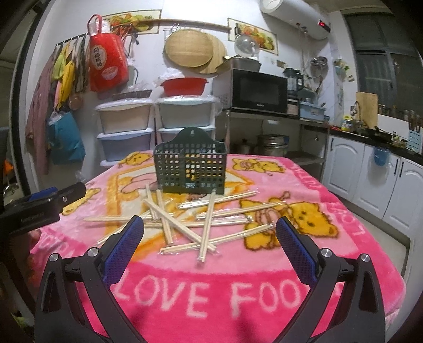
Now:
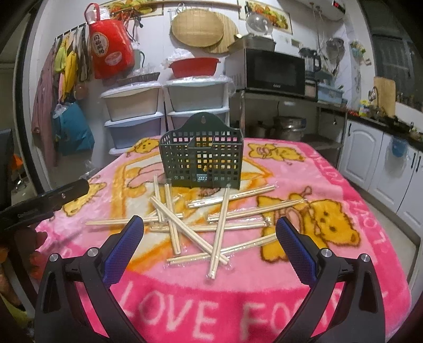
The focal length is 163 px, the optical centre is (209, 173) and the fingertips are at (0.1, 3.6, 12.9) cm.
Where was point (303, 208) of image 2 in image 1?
[282, 209]
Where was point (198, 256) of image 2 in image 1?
[188, 245]
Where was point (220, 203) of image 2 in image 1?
[207, 205]
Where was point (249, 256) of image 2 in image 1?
[235, 245]
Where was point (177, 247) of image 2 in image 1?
[169, 238]
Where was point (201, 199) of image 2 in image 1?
[190, 202]
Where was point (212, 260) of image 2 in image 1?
[201, 248]
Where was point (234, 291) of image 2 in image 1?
[223, 273]
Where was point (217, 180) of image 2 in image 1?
[204, 186]
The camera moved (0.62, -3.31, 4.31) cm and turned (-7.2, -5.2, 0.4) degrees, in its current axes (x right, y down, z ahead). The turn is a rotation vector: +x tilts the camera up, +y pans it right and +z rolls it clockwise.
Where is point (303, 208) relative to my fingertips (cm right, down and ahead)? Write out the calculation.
In image 1: (282, 209)
Lens distortion: too large to triangulate
Estimated depth ≈ 27.9 cm
Right of the camera ≈ 18.7 cm
Down from the camera ≈ 7.1 cm
Offset = (right, down, depth) - fingertips = (18.7, 7.1, 27.9) - (0.1, 3.6, 12.9) = (18.6, 3.5, 15.0) cm
Between the fingers? no
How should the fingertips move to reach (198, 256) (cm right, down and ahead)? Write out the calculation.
In image 1: (188, 245)
Lens distortion: small
Without the rotation = (188, 245) rotated by (7.2, 5.2, -0.4) degrees = (204, 221)
Parallax in y = 221 - 256 = -35 px
Pixels from centre = 221 - 173 = 48 px
Depth = (focal length * move down - pixels from centre * move ahead) / parallax = (163 * (-3.31) - 48 * 4.31) / (-35) = (-539.53 - 206.88) / (-35) = -746.41 / (-35) = 21.3 cm
Right of the camera ≈ -1.6 cm
Down from the camera ≈ 12.1 cm
Offset = (right, down, depth) - fingertips = (-1.6, 12.1, 21.3) - (0.1, 3.6, 12.9) = (-1.7, 8.5, 8.4) cm
Between the fingers? no
